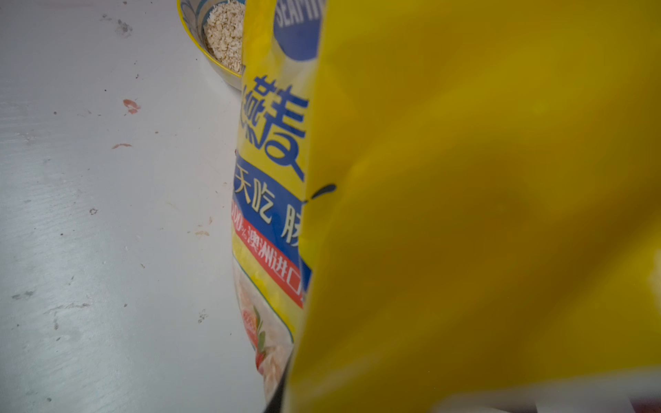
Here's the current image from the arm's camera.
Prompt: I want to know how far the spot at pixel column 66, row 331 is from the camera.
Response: 14.9 cm

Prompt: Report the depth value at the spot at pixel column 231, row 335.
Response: 18.4 cm

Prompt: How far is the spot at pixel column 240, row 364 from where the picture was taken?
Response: 18.2 cm

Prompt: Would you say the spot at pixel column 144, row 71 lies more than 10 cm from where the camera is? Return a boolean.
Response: true

